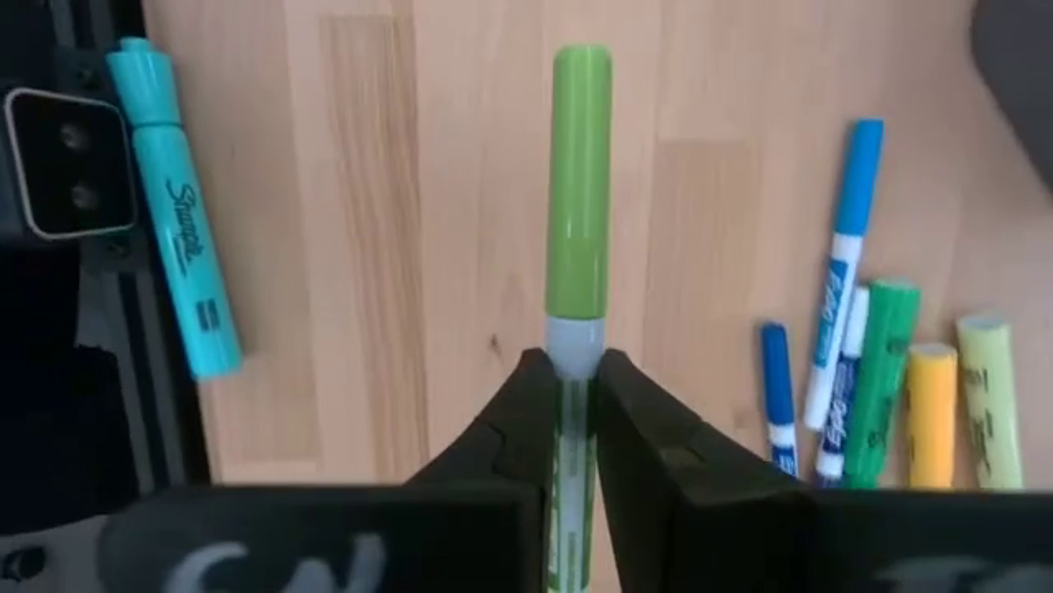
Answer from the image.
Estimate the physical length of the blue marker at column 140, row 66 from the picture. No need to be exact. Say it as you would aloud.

twelve centimetres

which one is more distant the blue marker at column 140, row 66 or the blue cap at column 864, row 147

the blue cap

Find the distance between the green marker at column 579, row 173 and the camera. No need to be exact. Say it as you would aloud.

nine centimetres

